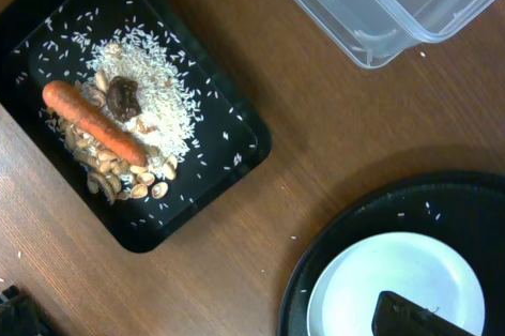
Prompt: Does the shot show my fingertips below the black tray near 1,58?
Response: Yes.

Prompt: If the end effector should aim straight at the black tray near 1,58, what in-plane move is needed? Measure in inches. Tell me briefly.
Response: Go 8.7 inches left and 1.4 inches up.

